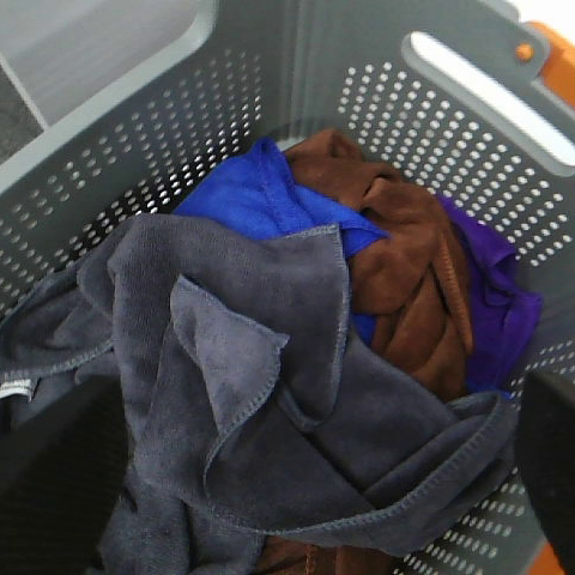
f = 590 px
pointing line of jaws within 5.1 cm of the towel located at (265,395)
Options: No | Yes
No
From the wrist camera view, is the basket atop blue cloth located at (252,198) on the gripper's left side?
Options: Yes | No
Yes
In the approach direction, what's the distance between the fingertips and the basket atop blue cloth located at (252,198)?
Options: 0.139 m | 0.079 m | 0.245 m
0.245 m
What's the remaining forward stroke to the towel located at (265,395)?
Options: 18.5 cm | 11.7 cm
11.7 cm
